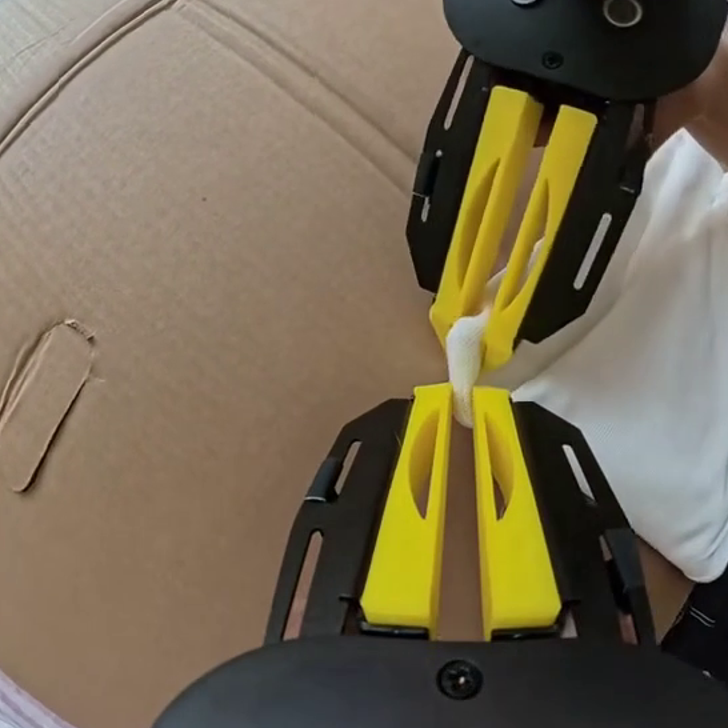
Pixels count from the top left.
The z-distance from the camera to the spot at (236, 351) is 26.2 cm.
The z-distance from the camera to the spot at (415, 303) is 28.2 cm.
The z-distance from the camera to the spot at (283, 240) is 26.7 cm.
The z-distance from the camera to the spot at (683, 590) is 35.5 cm.
The z-distance from the camera to the spot at (324, 336) is 27.1 cm.
